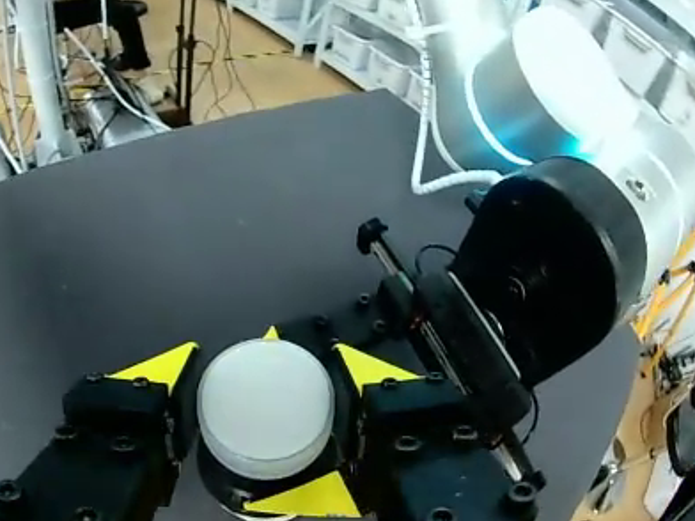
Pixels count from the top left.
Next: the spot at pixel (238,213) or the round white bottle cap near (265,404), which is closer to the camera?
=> Closer: the round white bottle cap near (265,404)
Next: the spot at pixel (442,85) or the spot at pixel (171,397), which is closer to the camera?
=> Closer: the spot at pixel (171,397)
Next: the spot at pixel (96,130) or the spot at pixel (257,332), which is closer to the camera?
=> Closer: the spot at pixel (257,332)
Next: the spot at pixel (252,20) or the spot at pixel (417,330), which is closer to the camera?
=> Closer: the spot at pixel (417,330)
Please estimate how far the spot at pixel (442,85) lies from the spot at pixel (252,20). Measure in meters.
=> About 3.055 metres.
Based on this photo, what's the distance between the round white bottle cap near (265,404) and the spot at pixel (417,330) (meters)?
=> 0.087 metres
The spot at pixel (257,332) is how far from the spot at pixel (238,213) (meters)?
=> I'd say 0.142 metres.
